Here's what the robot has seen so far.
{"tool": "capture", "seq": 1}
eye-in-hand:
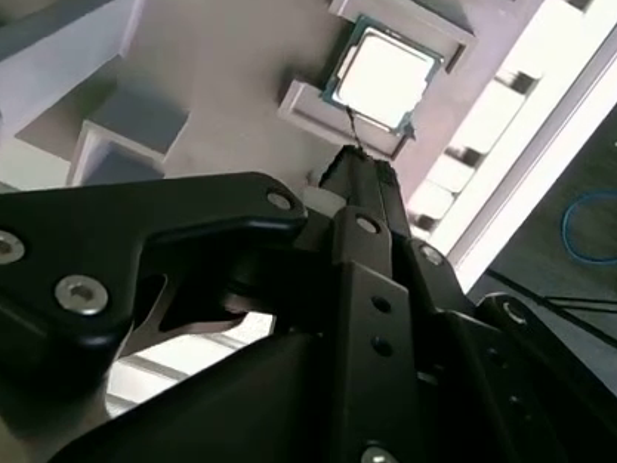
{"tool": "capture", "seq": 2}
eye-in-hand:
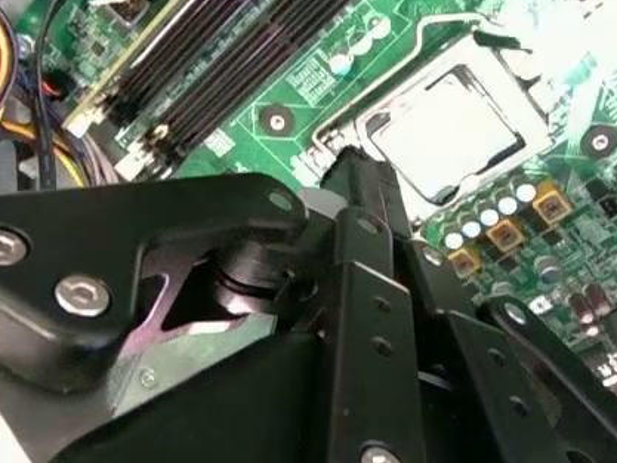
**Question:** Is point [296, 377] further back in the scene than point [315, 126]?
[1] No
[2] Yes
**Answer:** [1] No

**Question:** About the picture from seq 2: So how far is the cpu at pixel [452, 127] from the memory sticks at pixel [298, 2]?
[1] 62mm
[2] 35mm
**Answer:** [1] 62mm

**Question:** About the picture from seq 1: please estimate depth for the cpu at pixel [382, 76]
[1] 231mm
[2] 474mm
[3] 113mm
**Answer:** [1] 231mm

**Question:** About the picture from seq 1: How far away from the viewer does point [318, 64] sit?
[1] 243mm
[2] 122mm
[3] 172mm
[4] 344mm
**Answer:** [1] 243mm

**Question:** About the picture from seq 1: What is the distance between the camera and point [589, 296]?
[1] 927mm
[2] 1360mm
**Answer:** [2] 1360mm

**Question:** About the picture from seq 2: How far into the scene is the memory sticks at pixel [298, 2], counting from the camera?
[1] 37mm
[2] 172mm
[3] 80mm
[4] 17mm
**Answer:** [2] 172mm

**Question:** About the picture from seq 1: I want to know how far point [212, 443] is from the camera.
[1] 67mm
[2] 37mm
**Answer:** [1] 67mm

